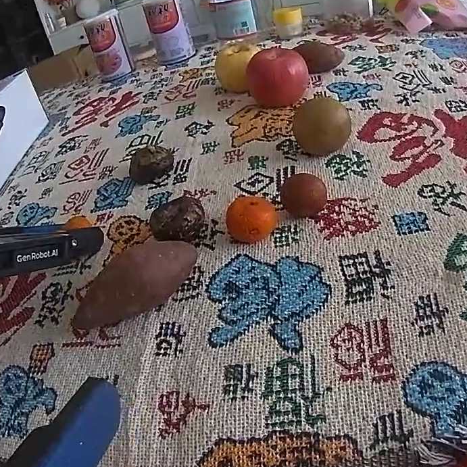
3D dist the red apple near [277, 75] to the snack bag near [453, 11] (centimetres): 36.0
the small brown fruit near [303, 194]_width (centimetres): 3.2
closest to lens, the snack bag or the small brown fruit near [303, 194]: small brown fruit
